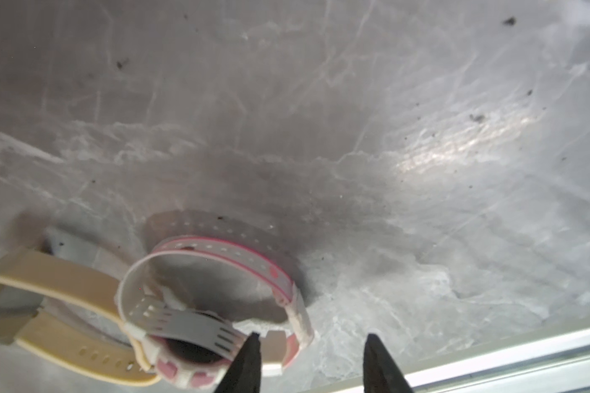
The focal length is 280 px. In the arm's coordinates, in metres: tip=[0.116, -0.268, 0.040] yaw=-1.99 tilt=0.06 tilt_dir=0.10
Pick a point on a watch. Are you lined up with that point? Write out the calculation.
Watch: pixel (30, 272)
Where the gripper would land: (317, 287)
Offset right in the picture ≈ -0.102 m
Offset up in the picture ≈ 0.019 m
Picture right, in the arm's axes = (cos(yaw), sin(yaw)) = (cos(-1.99), sin(-1.99)) = (-0.407, -0.913)
Picture up, in the arm's axes = (-sin(yaw), cos(yaw)) = (0.913, -0.407)
Move = offset right · picture right + offset up · picture up = -0.102 · (-0.407, -0.913) + 0.019 · (0.913, -0.407) = (0.059, 0.085) m
Target = tip + move = (0.116, -0.268) + (0.059, 0.085) = (0.175, -0.183) m
Length of the move = √(0.059² + 0.085²) = 0.103 m
Lined up (within 0.02 m)? 0.103 ≥ 0.02, so no
